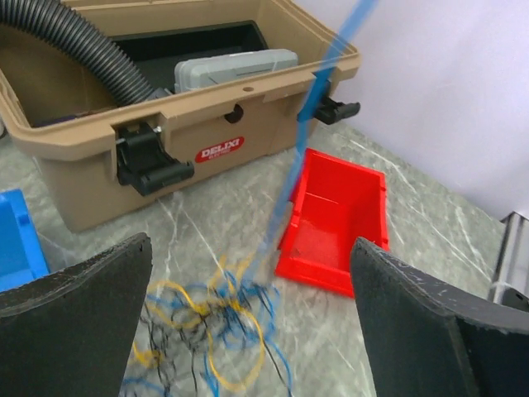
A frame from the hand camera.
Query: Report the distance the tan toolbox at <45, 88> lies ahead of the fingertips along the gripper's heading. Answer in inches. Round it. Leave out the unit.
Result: 13
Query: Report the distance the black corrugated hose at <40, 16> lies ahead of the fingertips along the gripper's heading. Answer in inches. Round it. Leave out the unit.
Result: 11
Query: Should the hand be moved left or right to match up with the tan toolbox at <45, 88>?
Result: left
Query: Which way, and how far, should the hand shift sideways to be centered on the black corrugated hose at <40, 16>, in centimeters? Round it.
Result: left: 22
